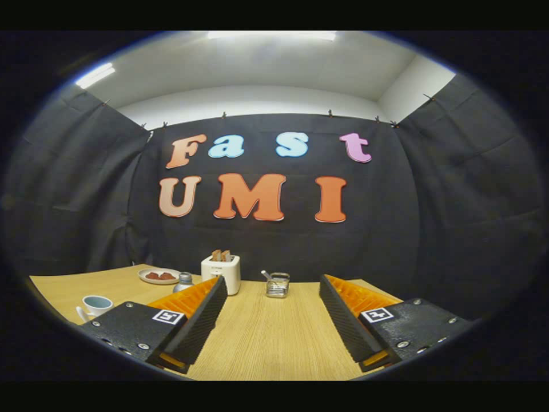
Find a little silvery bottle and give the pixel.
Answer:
(183, 281)

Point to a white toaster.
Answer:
(222, 272)

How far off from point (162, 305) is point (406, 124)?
1462 millimetres

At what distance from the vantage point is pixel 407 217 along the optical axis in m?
0.874

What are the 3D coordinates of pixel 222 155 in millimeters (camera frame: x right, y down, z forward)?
(-292, -333, 1004)

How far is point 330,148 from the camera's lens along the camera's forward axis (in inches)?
37.97

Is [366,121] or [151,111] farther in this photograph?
[151,111]

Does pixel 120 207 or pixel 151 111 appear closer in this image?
pixel 120 207

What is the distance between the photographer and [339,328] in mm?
91

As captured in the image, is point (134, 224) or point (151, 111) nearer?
point (134, 224)

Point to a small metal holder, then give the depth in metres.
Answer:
(277, 284), 0.617 metres

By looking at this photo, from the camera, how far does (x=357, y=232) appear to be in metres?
0.887

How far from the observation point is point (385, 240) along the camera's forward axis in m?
0.866

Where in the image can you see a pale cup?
[95,305]

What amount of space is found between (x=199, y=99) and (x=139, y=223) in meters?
1.463

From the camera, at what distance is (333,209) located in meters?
0.915

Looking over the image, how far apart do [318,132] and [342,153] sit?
195 millimetres

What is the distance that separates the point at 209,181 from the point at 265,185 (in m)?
0.314

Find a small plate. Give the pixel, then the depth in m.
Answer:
(159, 276), 0.681 m

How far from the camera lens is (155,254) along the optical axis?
959 millimetres

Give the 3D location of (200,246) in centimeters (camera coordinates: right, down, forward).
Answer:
(-40.2, 25.3, 93.9)

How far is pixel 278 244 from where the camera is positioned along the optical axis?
2.981 feet
